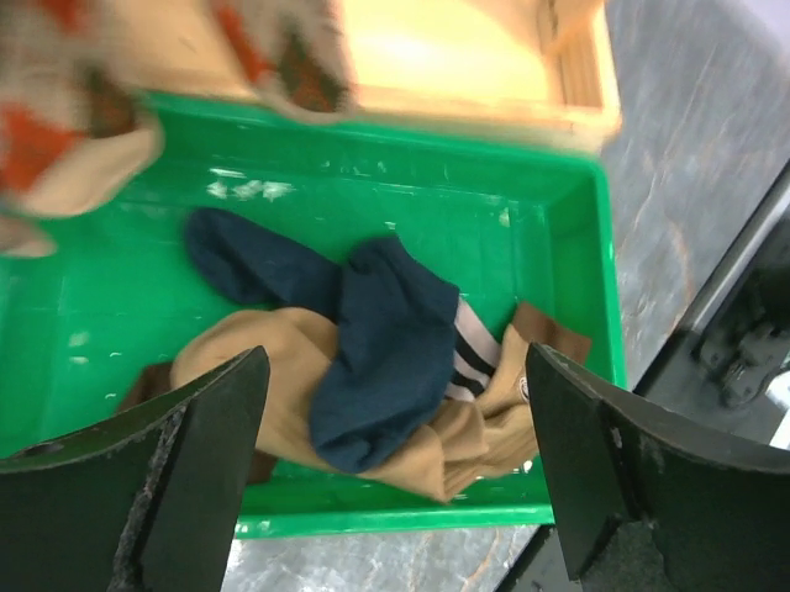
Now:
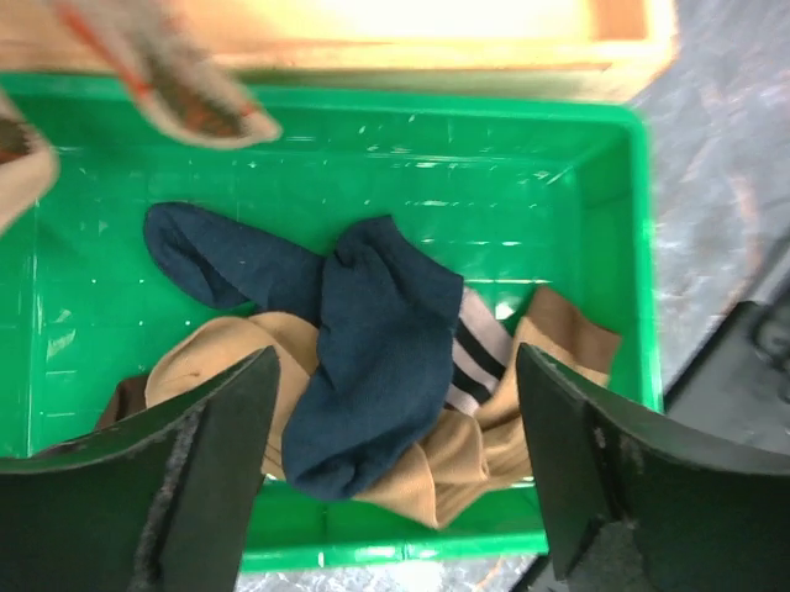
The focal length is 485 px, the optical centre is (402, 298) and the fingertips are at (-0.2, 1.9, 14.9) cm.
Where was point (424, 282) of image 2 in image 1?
[427, 290]
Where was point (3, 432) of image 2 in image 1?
[12, 414]
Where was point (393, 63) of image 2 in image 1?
[409, 106]
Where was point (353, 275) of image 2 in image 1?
[366, 280]
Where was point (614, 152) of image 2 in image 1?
[580, 192]
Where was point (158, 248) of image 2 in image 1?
[195, 247]
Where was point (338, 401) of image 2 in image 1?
[357, 382]
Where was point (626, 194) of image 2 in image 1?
[592, 223]
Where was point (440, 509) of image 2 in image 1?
[446, 485]
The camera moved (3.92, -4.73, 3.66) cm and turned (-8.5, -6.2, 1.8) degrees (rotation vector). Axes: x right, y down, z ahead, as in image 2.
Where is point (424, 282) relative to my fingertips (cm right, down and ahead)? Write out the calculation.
Same point in image 1: (427, 290)
Lens distortion: small
Without the rotation = (427, 290) rotated by (8.5, 6.2, -1.8) degrees = (480, 215)
Shift in y = 215 - 282 = -67 px
Pixels from centre = 215 - 298 = -83 px
Depth = (focal length × move down - pixels from centre × move ahead) / shift = (485 × (-4.73) - (-83) × 3.66) / (-67) = (-2294.05 - (-303.78)) / (-67) = -1990.27 / (-67) = 29.7 cm
Right of the camera = (x - centre x) × depth / focal length = (424 - 402) × 29.7 / 485 = 1.3 cm
Down from the camera = (y - centre y) × depth / focal length = (282 - 298) × 29.7 / 485 = -1.0 cm
From the fingertips = (right, down, depth) - fingertips = (1.3, -1.0, 29.7) - (-0.2, 1.9, 14.9) = (1.5, -2.9, 14.8) cm
Would closing now pinch that exact spot? no
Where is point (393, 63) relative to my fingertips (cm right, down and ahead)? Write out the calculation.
Same point in image 1: (409, 106)
Lens distortion: small
Without the rotation = (409, 106) rotated by (8.5, 6.2, -1.8) degrees = (457, 14)
Shift in x = 457 - 393 = 64 px
Pixels from centre = 457 - 402 = 55 px
Depth = (focal length × move right - pixels from centre × move ahead) / shift = (485 × 3.92 - 55 × 3.66) / 64 = (1901.2 - 201.3) / 64 = 1699.9 / 64 = 26.6 cm
Right of the camera = (x - centre x) × depth / focal length = (393 - 402) × 26.6 / 485 = -0.5 cm
Down from the camera = (y - centre y) × depth / focal length = (63 - 298) × 26.6 / 485 = -12.9 cm
From the fingertips = (right, down, depth) - fingertips = (-0.5, -12.9, 26.6) - (-0.2, 1.9, 14.9) = (-0.3, -14.8, 11.7) cm
Would closing now pinch that exact spot? no
